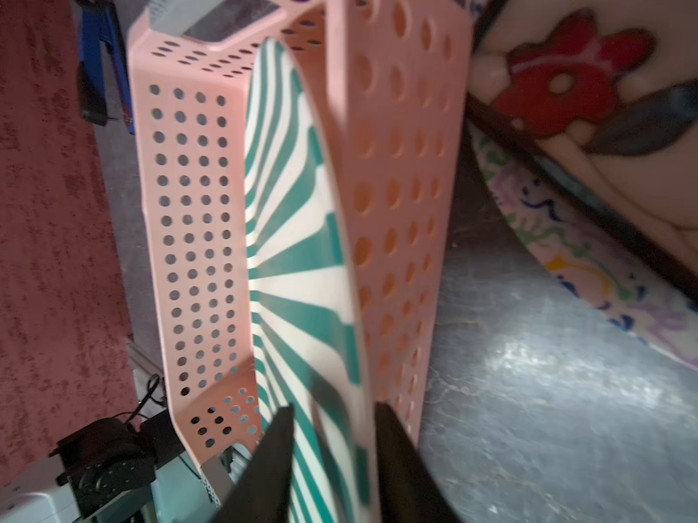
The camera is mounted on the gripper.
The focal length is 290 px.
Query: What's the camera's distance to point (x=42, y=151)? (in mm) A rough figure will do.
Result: 491 mm
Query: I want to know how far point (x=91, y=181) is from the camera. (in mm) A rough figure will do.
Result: 551 mm
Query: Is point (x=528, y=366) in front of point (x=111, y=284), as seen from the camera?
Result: Yes
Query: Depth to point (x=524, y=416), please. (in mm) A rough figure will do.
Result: 162 mm
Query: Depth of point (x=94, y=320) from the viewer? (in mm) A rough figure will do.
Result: 575 mm
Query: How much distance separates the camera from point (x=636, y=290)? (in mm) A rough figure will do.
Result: 120 mm
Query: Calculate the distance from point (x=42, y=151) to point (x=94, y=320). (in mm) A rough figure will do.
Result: 311 mm
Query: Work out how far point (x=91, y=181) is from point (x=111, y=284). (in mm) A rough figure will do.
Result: 200 mm
